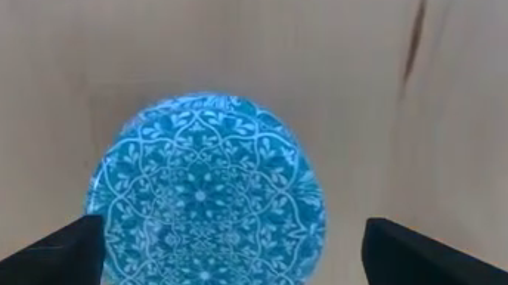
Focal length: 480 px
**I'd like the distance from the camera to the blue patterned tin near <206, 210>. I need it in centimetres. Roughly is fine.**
11 centimeters, roughly.

